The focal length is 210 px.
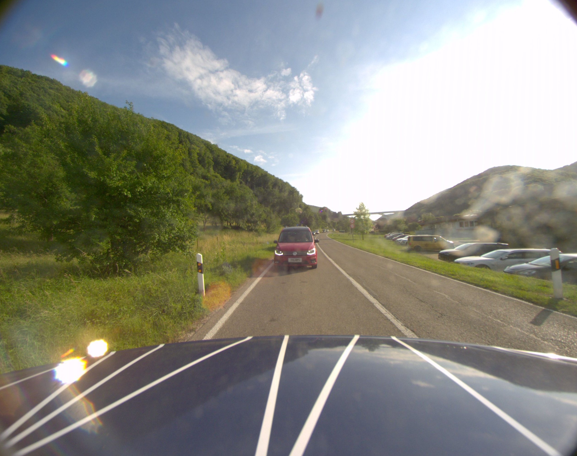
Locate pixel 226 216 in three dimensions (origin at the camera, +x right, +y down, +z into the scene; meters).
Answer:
(-9.76, -1.69, 32.29)

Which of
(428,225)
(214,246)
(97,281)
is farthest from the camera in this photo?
(428,225)

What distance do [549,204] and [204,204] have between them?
3954 cm

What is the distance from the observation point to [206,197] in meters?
29.7

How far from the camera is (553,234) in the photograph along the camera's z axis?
20.2 m

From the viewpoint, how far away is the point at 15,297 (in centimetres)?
496

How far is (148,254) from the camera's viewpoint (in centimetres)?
824

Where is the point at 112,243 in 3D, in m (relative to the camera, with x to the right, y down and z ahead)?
(-5.75, 0.51, 6.74)

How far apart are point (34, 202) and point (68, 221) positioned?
36.3ft

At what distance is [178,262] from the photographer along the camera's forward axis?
10.5 m

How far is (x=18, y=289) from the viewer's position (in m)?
5.24

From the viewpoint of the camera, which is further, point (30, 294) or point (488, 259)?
point (488, 259)

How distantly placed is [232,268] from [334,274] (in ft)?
13.3

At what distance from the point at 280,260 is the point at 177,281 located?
3.48m

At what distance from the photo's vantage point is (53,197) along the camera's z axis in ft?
45.6

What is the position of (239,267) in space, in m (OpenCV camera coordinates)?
(-2.05, 1.63, 8.58)

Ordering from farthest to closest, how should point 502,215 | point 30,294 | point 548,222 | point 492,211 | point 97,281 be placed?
1. point 492,211
2. point 502,215
3. point 548,222
4. point 97,281
5. point 30,294

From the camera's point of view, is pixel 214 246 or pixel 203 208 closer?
pixel 214 246

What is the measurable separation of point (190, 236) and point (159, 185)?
108 inches

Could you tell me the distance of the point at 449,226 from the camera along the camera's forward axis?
57489 mm

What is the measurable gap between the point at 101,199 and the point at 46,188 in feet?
36.8

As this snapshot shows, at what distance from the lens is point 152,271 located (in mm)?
8903

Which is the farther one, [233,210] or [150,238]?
[233,210]
